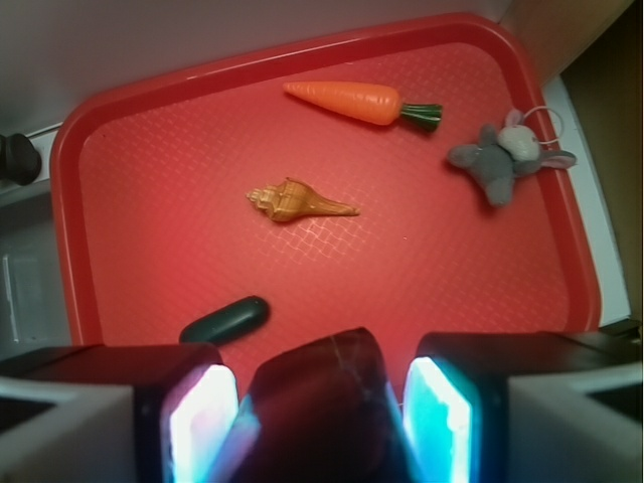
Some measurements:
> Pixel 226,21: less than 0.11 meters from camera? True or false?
False
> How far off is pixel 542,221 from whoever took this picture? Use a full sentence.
The image puts pixel 542,221 at a depth of 0.262 meters.
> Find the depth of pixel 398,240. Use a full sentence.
From the lens, pixel 398,240 is about 0.262 meters away.
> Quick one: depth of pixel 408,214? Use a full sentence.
The depth of pixel 408,214 is 0.263 meters.
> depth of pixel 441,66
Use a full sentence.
The distance between the lens and pixel 441,66 is 0.272 meters.
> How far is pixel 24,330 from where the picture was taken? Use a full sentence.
Along the camera's viewing axis, pixel 24,330 is 0.288 meters out.
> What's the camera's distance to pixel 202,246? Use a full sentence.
Along the camera's viewing axis, pixel 202,246 is 0.263 meters out.
